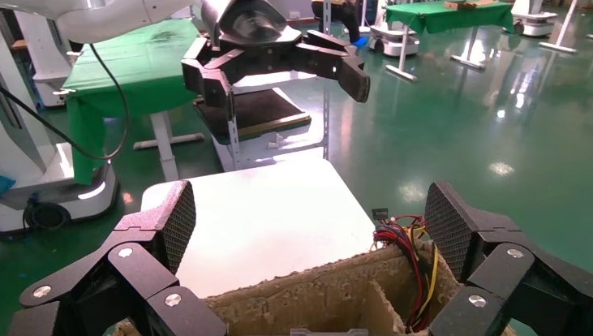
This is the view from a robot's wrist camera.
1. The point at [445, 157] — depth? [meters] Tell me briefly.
That's 2.44 m.
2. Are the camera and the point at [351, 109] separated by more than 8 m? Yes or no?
no
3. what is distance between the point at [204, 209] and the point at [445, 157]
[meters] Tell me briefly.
approx 1.96 m
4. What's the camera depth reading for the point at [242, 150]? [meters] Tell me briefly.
Looks like 1.75 m.
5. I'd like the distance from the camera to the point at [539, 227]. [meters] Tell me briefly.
I'd say 1.85 m.
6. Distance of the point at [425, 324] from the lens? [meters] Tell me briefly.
Roughly 0.46 m from the viewpoint.
